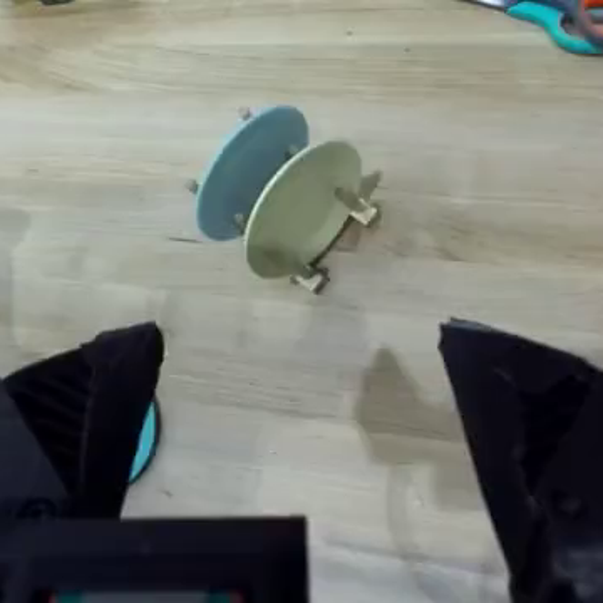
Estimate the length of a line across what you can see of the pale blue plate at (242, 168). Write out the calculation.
Physical size ≈ 10.6 cm
Edge pixels: (199, 230), (290, 107)
Apparent size = √((290 − 199)² + (230 − 107)²) = 153 px
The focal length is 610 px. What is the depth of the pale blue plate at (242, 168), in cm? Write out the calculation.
Distance = focal length × physical size ÷ apparent size = 610 × 10.6 ÷ 153 = 42.3 cm
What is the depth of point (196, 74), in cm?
55.7
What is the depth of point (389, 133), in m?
0.505
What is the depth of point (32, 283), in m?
0.563
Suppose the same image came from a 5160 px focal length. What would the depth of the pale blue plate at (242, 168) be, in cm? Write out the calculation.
Distance = focal length × physical size ÷ apparent size = 5160 × 10.6 ÷ 153 = 357.5 cm
